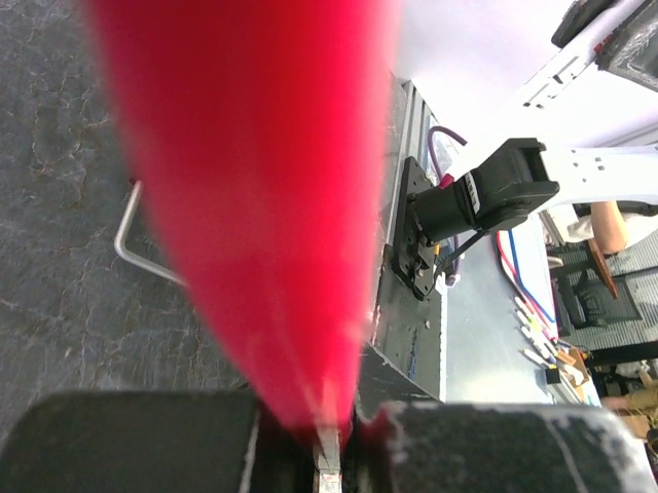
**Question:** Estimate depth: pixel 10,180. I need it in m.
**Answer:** Its depth is about 0.171 meters.

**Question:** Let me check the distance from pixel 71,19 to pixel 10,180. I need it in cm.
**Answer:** My estimate is 10.4 centimeters.

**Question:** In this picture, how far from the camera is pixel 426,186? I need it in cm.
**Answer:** Its depth is about 50.3 centimeters.

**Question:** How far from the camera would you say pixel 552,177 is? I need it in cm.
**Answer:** Somewhere near 38.8 centimeters.

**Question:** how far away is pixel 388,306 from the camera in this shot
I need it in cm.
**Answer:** The camera is 37.7 centimeters from pixel 388,306.

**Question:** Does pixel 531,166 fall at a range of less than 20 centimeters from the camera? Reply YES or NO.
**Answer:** NO.

